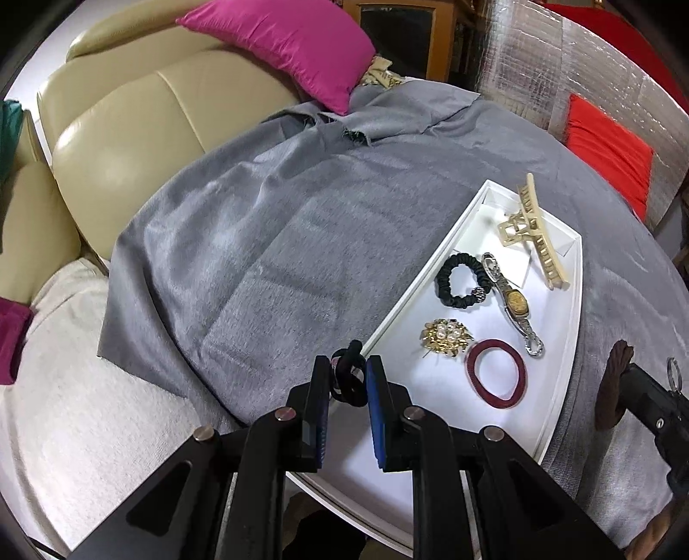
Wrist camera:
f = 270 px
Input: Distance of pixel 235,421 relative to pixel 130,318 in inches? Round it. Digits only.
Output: 6
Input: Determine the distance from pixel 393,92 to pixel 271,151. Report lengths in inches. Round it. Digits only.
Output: 13
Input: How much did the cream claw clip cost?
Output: I can't tell what the claw clip cost from a photo.
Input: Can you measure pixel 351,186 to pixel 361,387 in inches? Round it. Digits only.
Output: 10
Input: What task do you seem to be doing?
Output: Sorting hair accessories and jewellery, by the look of it.
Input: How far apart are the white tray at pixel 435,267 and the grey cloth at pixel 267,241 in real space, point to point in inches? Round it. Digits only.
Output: 6
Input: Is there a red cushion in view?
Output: Yes, there is a red cushion towards the upper right.
